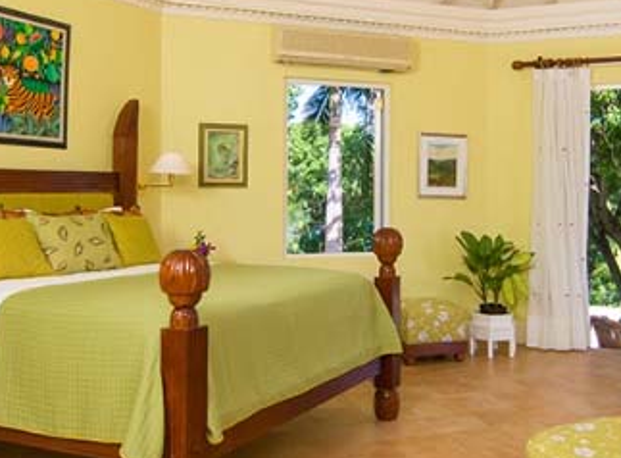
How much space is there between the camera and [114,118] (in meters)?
5.83

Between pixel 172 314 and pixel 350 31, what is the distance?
4209 mm

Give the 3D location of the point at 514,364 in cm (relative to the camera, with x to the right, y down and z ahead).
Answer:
(176, 116, 612)

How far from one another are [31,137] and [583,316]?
15.7ft

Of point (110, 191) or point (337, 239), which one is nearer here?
point (110, 191)

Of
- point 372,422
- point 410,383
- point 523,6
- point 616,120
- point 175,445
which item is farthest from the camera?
point 616,120

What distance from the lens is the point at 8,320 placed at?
351 centimetres

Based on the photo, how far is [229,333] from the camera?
332 centimetres

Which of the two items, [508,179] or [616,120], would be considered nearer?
[508,179]

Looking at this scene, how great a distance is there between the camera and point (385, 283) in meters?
4.76

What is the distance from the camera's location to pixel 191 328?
9.70 feet

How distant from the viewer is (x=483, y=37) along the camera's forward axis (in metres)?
6.83

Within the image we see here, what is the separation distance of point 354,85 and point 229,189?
1498 millimetres

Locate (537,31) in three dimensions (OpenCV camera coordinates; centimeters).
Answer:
(217, -189, 663)

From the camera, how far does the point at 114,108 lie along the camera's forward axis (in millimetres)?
5823

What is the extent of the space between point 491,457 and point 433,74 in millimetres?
3882

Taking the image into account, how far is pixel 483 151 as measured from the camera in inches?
273

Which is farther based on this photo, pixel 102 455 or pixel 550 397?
pixel 550 397

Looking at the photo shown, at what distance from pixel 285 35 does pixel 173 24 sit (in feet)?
3.02

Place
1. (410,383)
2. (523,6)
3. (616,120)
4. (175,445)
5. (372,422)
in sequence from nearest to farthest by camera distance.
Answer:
(175,445)
(372,422)
(410,383)
(523,6)
(616,120)

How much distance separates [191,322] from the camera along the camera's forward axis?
2.96 m

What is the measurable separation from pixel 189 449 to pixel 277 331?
2.64ft

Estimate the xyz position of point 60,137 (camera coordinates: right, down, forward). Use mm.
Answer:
(-1718, -656, 5393)
